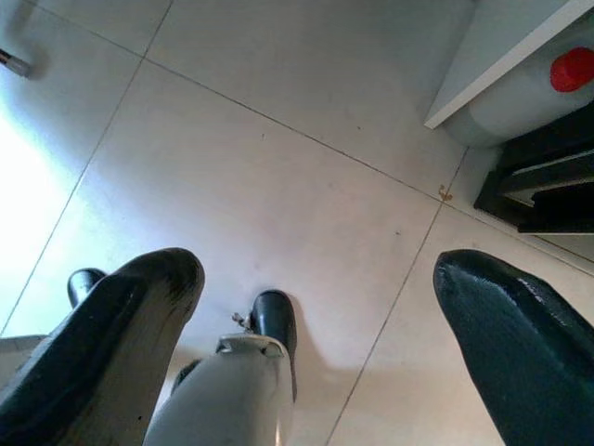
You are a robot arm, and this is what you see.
Given the spot at column 553, row 71 and the tiled floor at column 279, row 140, return the one farther from the camera. the tiled floor at column 279, row 140
The spot at column 415, row 345 closer than 90 cm to the lens? yes
Need depth of the spot at column 82, row 326 from the camera. (in cm) 6.2 cm
Is the spot at column 304, row 154 further back in the scene than the red cap at column 575, row 70? yes
I want to know how far the spot at column 580, row 91 is from the camera. (in cm) 42.4 cm
Find the distance between the spot at column 351, row 266 and the camera. (in cm) 64.4 cm
